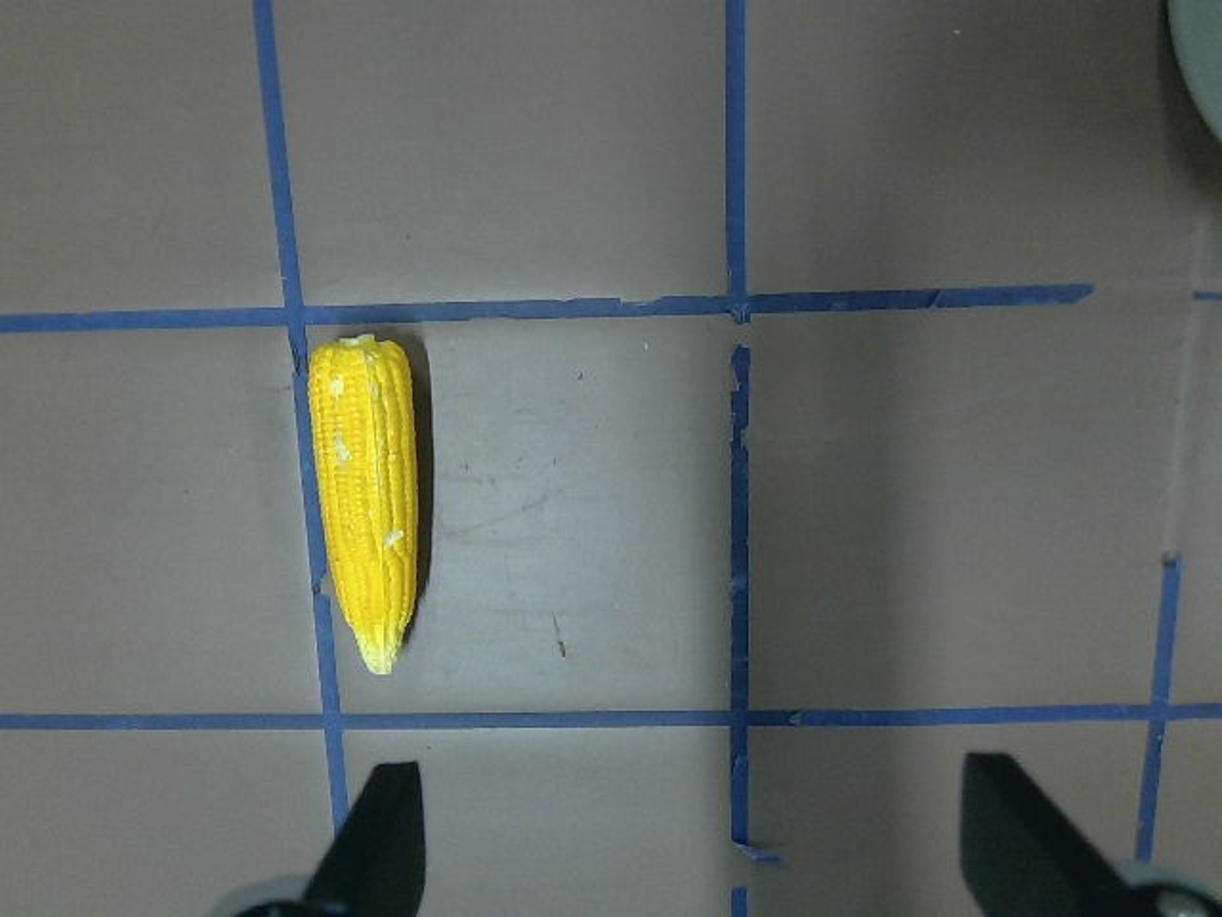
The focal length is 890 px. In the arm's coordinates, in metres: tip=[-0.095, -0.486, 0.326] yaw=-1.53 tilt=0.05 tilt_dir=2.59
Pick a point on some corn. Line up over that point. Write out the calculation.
Corn: at (363, 421)
Spot straight below the gripper: (659, 472)
Offset right in the picture ≈ -0.148 m
Offset up in the picture ≈ 0.036 m
Picture right, in the arm's axes = (cos(yaw), sin(yaw)) = (cos(-1.53), sin(-1.53)) = (0.041, -0.999)
Picture up, in the arm's axes = (-sin(yaw), cos(yaw)) = (0.999, 0.041)
Move = offset right × picture right + offset up × picture up = -0.148 × (0.041, -0.999) + 0.036 × (0.999, 0.041) = (0.030, 0.149) m
New position = tip + move = (-0.095, -0.486) + (0.030, 0.149) = (-0.065, -0.337) m
Distance to move = √(0.030² + 0.149²) = 0.152 m
Already lined up (within 0.02 m)? 0.152 ≥ 0.02, so no
